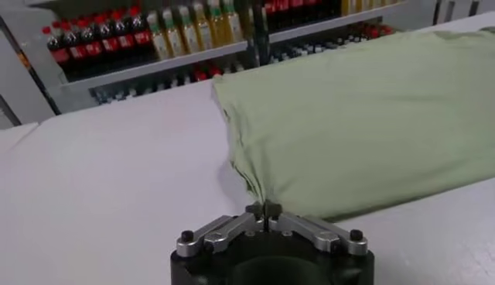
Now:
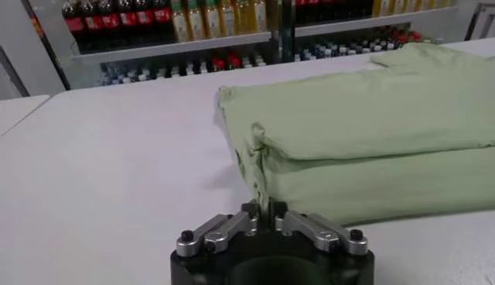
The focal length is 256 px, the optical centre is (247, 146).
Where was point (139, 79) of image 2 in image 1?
[127, 98]
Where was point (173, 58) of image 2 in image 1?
[157, 76]
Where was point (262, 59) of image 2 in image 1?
[242, 66]
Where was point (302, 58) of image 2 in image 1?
[280, 59]
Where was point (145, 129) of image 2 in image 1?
[124, 141]
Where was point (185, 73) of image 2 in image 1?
[170, 87]
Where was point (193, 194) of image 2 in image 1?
[163, 189]
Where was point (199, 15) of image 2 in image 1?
[177, 33]
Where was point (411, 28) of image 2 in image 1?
[383, 22]
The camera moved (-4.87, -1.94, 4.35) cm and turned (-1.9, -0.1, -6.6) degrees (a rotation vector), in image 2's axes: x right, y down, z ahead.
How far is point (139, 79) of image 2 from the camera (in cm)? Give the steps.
Match in image 1: (127, 98)
Lens distortion: small
With the camera's turn undone = (127, 98) rotated by (1.9, 0.1, 6.6) degrees = (133, 76)
Parallax in x = 133 - 139 = -6 px, too small to triangulate
Estimated depth ≈ 120.5 cm
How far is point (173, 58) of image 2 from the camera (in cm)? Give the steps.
Match in image 1: (157, 76)
Lens distortion: small
With the camera's turn undone = (157, 76) rotated by (1.9, 0.1, 6.6) degrees = (166, 57)
Parallax in x = 166 - 173 = -7 px, too small to triangulate
Estimated depth ≈ 139.7 cm
